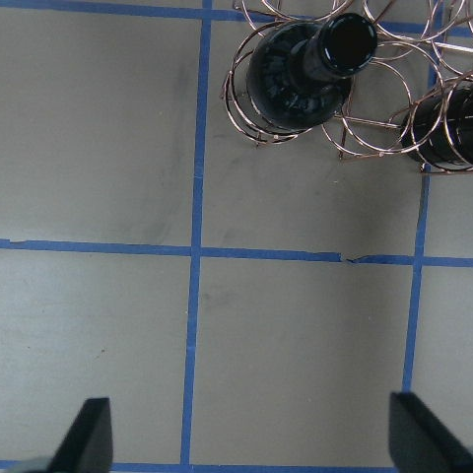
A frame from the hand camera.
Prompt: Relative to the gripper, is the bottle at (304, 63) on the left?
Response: no

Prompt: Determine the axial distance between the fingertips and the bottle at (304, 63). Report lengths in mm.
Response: 106 mm

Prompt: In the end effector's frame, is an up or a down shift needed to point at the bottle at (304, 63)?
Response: up

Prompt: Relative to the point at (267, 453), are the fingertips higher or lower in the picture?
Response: higher

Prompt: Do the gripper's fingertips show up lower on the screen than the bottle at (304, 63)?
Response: yes

